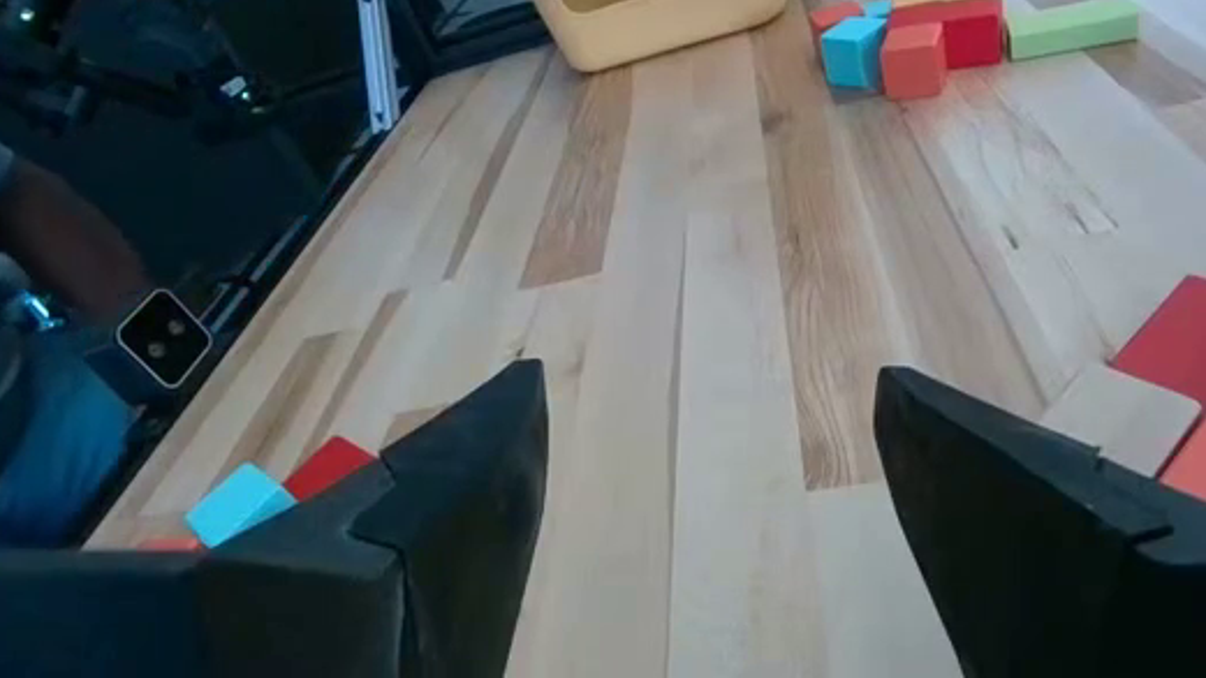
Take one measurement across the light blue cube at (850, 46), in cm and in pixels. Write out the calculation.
Actual size ≈ 4.0 cm
Edge pixels: (849, 86), (852, 19)
Size in pixels = √((852 − 849)² + (86 − 19)²) = 67 px
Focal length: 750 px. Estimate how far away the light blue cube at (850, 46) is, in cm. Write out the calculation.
Depth = focal length × actual size / size in pixels = 750 × 4.0 / 67 = 44.8 cm
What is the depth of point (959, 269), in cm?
29.9
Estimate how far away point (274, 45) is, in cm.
90.2
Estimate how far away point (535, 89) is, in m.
0.637
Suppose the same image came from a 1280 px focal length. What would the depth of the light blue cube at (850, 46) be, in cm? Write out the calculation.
Depth = focal length × actual size / size in pixels = 1280 × 4.0 / 67 = 76.4 cm
